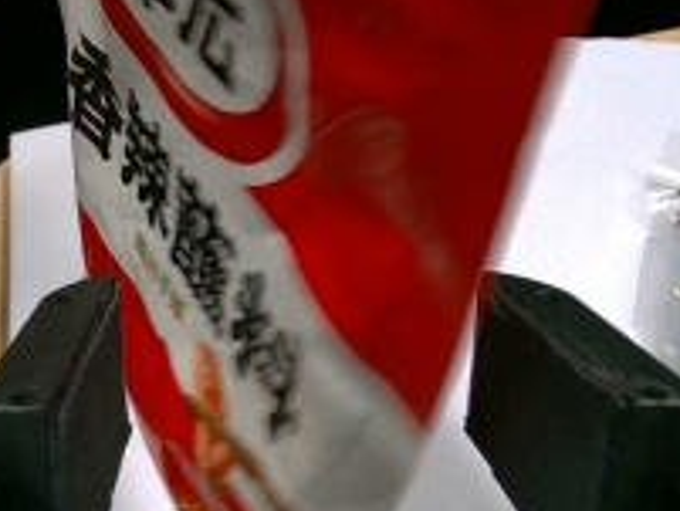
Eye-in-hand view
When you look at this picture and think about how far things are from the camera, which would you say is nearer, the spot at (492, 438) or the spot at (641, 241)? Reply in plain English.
Of the spot at (492, 438) and the spot at (641, 241), the camera is closer to the spot at (492, 438).

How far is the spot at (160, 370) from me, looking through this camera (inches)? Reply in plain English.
Along the camera's viewing axis, the spot at (160, 370) is 6 inches out.

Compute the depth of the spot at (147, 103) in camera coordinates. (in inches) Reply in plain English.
Seen from the camera, the spot at (147, 103) lies at a depth of 6 inches.

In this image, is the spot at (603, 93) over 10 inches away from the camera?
yes

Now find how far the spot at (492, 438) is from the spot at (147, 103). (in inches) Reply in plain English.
The 3D distance between the spot at (147, 103) and the spot at (492, 438) comes to 4 inches.

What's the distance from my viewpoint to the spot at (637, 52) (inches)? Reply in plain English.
The camera is separated from the spot at (637, 52) by 22 inches.

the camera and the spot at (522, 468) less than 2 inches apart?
no

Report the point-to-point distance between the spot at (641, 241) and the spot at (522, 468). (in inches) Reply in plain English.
The 3D distance between the spot at (641, 241) and the spot at (522, 468) comes to 12 inches.

